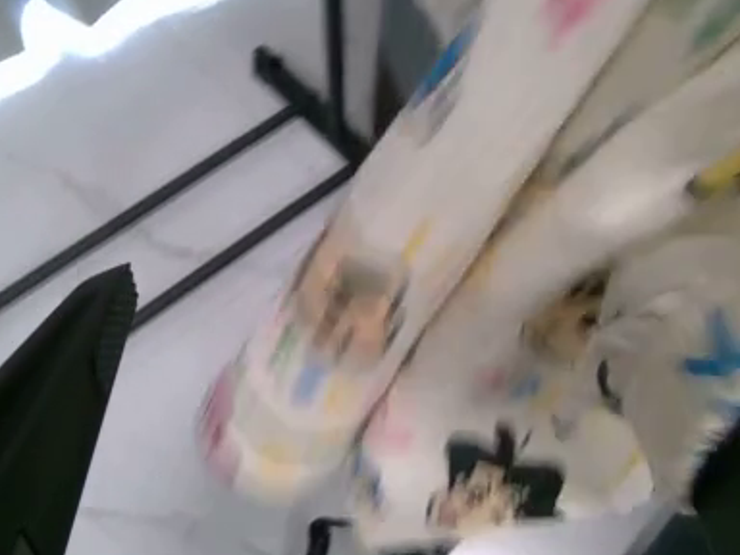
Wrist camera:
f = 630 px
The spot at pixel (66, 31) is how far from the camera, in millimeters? 986 millimeters
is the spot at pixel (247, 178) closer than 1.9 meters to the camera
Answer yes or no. yes
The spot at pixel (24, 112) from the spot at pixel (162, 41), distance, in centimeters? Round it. 25 centimeters
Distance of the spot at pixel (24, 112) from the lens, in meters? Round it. 0.92 meters
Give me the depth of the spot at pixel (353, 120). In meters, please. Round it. 0.91 meters
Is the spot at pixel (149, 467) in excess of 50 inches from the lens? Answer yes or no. no
